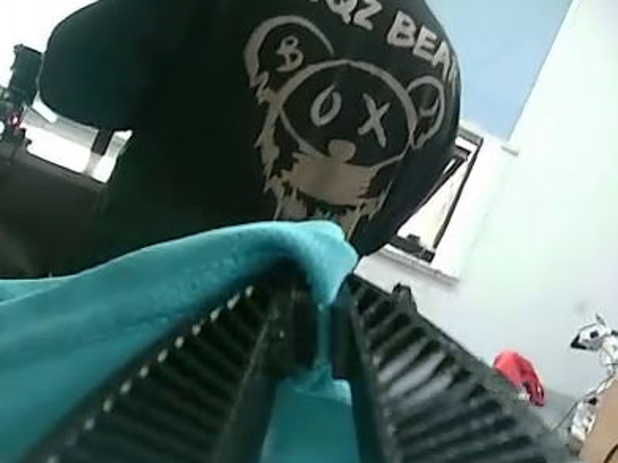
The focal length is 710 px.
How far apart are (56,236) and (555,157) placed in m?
2.05

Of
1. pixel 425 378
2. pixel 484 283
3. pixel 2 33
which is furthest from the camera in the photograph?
pixel 484 283

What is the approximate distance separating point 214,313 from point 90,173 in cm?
119.6

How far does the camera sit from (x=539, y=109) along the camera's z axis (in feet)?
8.75

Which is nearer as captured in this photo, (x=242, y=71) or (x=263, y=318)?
(x=263, y=318)

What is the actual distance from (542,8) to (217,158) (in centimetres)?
212.3

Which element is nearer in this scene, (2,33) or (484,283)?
(2,33)

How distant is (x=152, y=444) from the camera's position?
0.09 m

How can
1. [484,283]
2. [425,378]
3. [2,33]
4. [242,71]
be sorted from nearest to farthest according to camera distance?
[425,378]
[242,71]
[2,33]
[484,283]

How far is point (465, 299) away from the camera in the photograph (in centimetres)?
273.1

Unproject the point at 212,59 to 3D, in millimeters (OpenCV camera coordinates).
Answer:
(-110, -196, 808)

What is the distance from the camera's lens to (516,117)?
2629 mm

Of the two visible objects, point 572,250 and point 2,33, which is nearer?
point 2,33

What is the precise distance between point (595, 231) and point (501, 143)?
558mm

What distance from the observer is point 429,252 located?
8.787ft

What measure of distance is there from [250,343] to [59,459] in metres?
0.03

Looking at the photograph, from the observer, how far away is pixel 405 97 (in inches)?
33.84

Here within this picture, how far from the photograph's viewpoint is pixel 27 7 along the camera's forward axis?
191.7 centimetres

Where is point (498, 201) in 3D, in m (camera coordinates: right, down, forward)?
(0.730, -0.114, 2.700)

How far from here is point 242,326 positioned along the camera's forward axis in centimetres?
11.6

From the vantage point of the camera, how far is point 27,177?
3.937ft

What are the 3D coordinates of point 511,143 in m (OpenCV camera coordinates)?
(0.768, -0.335, 2.648)

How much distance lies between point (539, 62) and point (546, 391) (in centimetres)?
121.9
